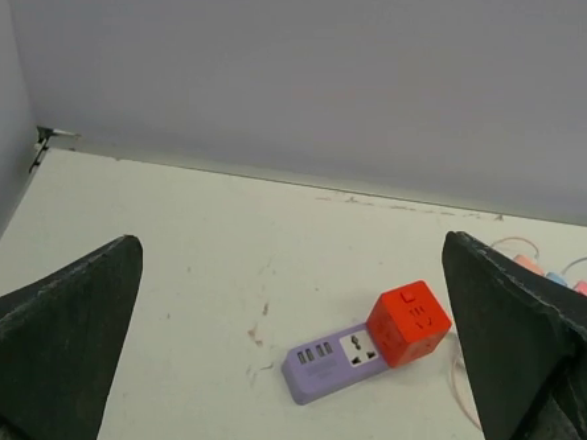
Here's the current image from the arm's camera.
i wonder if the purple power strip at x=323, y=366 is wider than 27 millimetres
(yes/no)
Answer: yes
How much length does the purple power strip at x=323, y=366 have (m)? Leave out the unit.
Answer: 0.101
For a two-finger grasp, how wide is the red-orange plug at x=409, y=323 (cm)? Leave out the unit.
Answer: 7.7
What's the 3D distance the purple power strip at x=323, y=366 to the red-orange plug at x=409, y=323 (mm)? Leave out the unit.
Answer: 99
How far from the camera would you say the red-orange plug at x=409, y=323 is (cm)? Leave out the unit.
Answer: 51.4
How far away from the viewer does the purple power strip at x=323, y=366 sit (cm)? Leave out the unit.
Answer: 52.4
